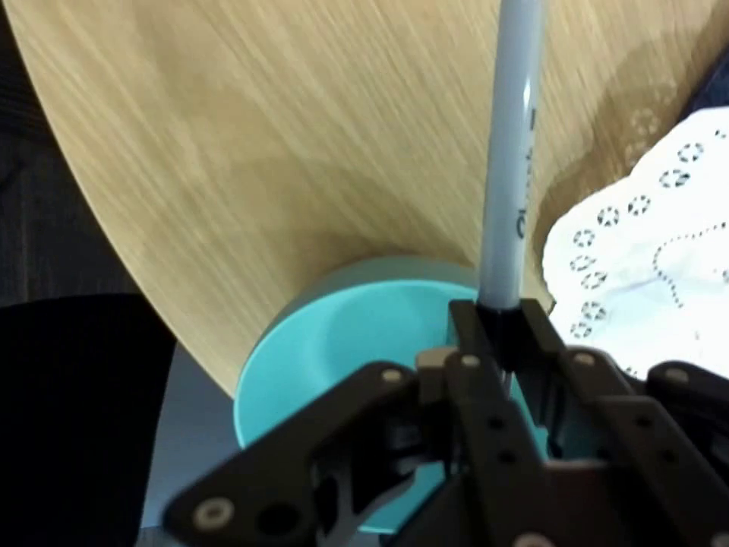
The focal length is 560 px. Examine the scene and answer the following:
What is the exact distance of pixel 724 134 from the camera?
241 millimetres

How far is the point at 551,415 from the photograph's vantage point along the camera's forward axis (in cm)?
13.0

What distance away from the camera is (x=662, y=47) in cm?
23.6

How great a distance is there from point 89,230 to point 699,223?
112.2 centimetres

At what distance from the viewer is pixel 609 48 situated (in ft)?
0.776

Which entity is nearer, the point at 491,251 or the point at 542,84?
the point at 491,251

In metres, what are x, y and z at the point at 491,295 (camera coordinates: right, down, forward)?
(0.036, 0.006, 0.156)

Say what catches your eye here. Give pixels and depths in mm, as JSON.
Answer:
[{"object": "white lacy cloth", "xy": [722, 257], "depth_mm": 273}, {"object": "wooden counter", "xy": [244, 114], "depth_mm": 256}, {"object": "pen", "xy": [509, 167], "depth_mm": 144}]

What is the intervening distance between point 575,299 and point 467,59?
0.453 ft

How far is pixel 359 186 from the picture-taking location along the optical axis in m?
0.271

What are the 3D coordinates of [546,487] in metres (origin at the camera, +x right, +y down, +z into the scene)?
(0.026, 0.031, 0.079)

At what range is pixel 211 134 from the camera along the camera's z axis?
0.262 m

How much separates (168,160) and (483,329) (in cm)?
18.7

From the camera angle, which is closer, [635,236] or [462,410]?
[462,410]

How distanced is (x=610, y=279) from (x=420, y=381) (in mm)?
199

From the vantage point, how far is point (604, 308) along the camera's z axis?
0.296m

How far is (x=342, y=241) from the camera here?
11.27 inches

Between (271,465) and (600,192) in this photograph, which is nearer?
(271,465)
